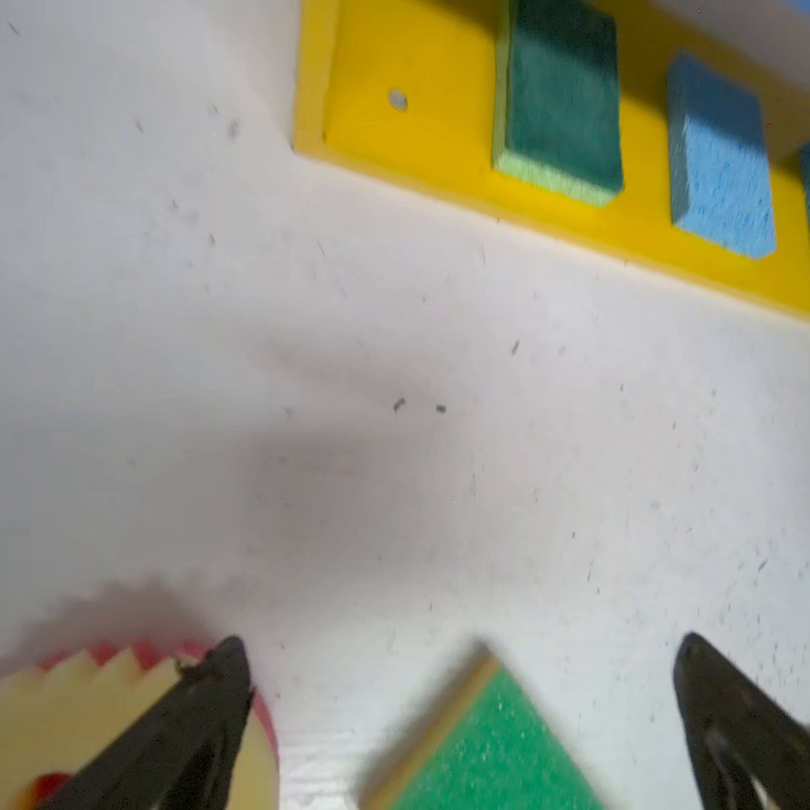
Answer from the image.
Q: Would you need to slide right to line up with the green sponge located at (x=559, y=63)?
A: Yep
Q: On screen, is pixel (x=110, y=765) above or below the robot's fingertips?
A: Below
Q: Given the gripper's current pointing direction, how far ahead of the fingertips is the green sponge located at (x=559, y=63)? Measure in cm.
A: 23.2 cm
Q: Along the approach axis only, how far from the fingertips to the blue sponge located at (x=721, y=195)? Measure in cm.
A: 24.1 cm
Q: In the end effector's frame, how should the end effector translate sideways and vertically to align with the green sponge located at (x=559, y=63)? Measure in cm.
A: Right 5.7 cm; up 12.7 cm
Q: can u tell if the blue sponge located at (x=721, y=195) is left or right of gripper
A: Right
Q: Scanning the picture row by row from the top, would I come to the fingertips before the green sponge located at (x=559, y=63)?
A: Nope
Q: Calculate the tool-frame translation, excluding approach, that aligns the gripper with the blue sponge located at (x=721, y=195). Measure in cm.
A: Right 16.6 cm; up 6.5 cm
